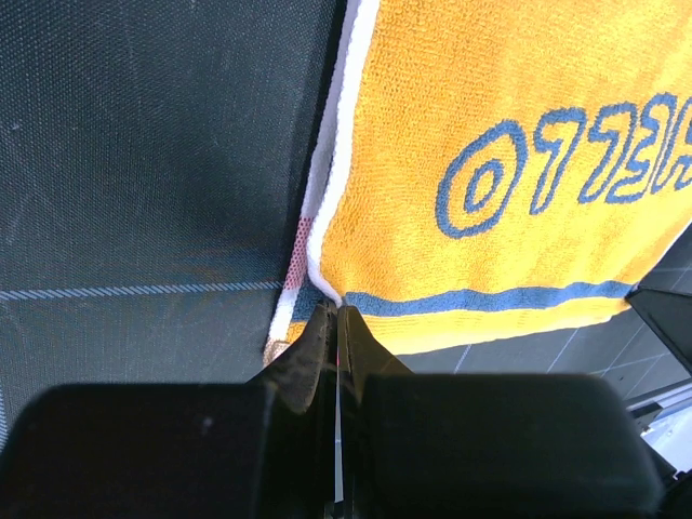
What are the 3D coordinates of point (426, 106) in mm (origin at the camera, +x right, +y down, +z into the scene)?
(25, -48, 131)

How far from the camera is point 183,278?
0.433 ft

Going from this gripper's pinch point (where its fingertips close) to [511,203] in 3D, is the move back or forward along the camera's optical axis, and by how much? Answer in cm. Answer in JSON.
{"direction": "forward", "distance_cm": 2.4}

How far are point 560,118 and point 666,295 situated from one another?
0.590 ft

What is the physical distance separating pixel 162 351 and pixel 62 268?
0.146ft

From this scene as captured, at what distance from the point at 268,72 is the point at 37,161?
2.32 inches

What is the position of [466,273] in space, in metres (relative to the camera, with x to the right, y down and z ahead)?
(0.052, 0.005, 0.184)

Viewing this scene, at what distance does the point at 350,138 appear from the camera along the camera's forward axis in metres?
0.126

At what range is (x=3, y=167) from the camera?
0.313ft

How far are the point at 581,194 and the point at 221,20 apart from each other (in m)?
0.165

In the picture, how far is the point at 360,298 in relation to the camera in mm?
164

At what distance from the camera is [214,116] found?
11.0 cm

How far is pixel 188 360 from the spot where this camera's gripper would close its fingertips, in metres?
0.056

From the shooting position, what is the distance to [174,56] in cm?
9.8

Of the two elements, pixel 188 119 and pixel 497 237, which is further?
pixel 497 237

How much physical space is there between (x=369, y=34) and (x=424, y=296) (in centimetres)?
10.5

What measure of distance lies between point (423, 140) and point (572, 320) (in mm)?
186

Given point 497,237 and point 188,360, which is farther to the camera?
point 497,237

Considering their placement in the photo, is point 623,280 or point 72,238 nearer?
point 72,238

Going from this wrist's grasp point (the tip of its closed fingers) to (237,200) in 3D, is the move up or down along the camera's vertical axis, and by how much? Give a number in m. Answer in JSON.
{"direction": "up", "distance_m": 0.036}

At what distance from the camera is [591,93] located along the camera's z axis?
15.8 cm

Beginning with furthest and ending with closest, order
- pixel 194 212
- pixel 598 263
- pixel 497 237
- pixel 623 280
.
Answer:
pixel 623 280 → pixel 598 263 → pixel 497 237 → pixel 194 212

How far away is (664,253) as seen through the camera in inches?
11.30

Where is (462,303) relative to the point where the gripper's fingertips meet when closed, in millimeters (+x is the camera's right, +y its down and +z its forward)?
(56, 1, 46)

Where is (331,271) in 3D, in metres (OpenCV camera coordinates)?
(-0.006, 0.004, 0.151)

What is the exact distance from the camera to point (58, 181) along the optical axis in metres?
0.102

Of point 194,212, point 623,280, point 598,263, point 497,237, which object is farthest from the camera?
point 623,280
